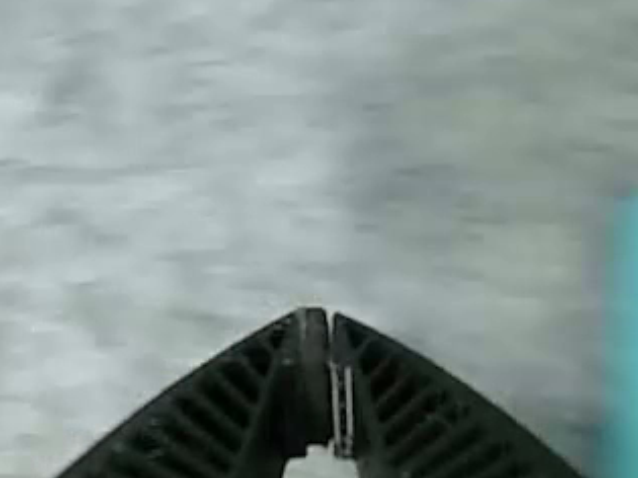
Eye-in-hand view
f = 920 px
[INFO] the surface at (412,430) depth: 10 cm.
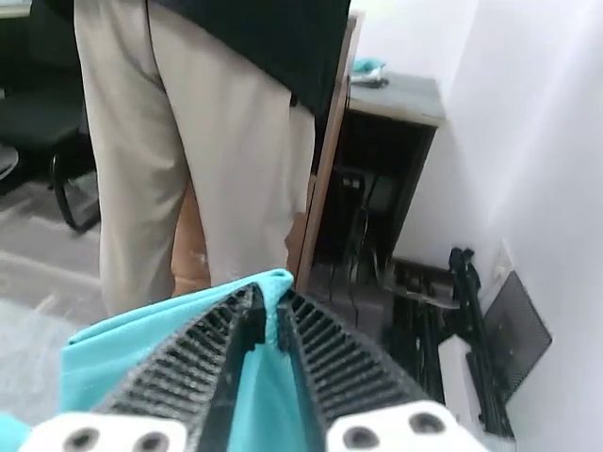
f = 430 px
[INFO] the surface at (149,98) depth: 50 cm.
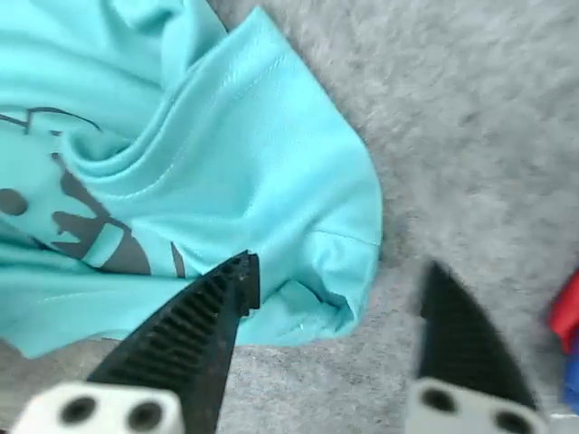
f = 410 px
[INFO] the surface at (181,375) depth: 9 cm.
